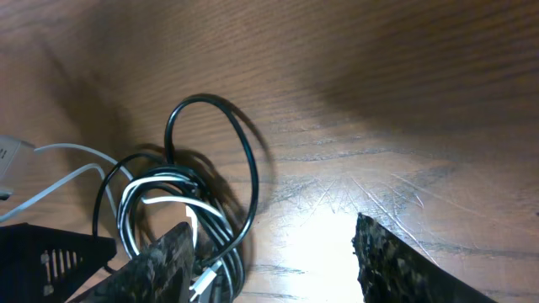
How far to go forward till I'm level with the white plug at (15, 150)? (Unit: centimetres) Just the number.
9.4

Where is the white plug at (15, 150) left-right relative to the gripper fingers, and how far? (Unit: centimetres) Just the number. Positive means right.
-17.1

